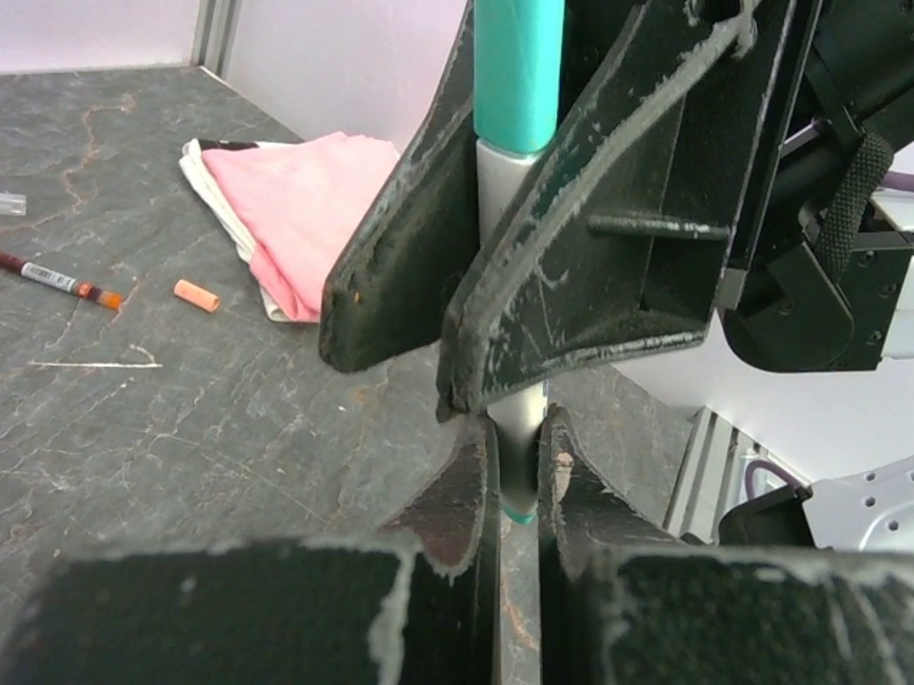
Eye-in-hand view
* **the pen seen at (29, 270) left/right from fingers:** left 0.330 m
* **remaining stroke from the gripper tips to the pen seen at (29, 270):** 0.217 m
